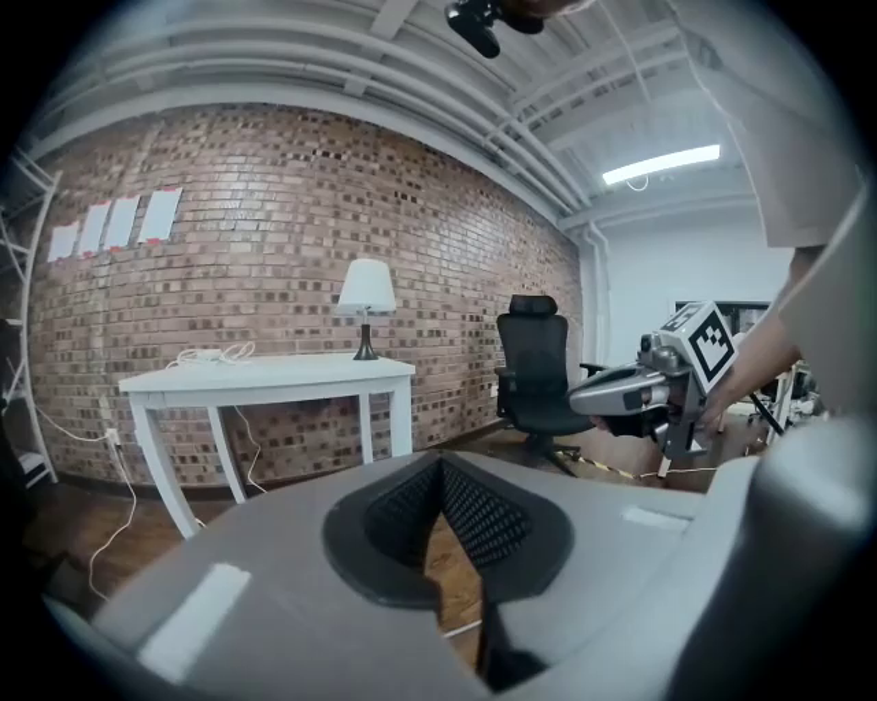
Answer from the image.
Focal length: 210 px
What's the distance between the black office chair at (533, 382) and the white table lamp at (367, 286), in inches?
47.1 inches

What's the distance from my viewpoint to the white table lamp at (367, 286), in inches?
26.0 inches

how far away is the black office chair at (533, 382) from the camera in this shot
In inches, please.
52.3 inches

